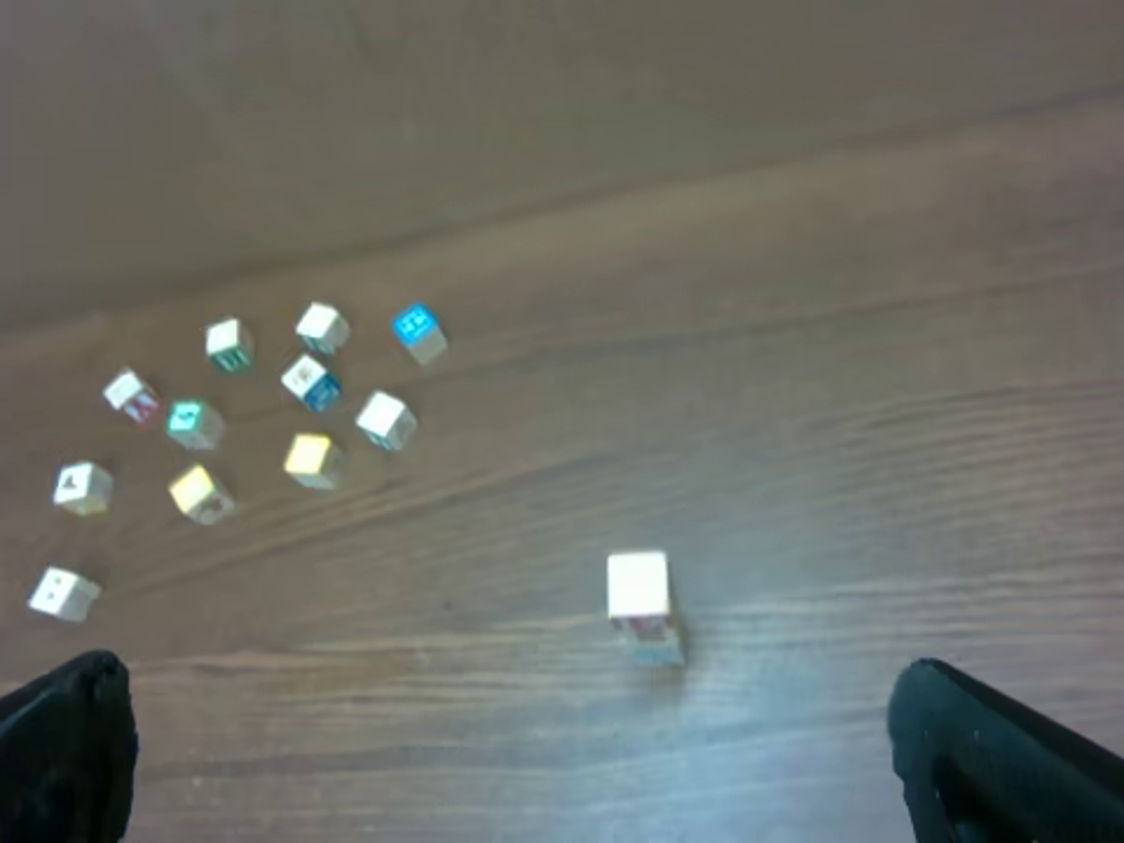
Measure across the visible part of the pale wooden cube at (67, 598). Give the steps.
Real size ≈ 4.1 cm
Edge pixels: (37, 583), (87, 608)
Apparent size = √((87 - 37)² + (608 - 583)²) = 56 px
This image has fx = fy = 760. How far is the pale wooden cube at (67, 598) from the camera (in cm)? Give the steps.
Distance = focal length · real size / apparent size = 760 · 4.1 / 56 = 55.6 cm
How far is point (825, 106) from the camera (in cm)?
60.3
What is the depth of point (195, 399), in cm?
68.1
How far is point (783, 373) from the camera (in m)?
0.544
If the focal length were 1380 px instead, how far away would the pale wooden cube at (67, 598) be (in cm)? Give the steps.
Distance = focal length · real size / apparent size = 1380 · 4.1 / 56 = 101.0 cm
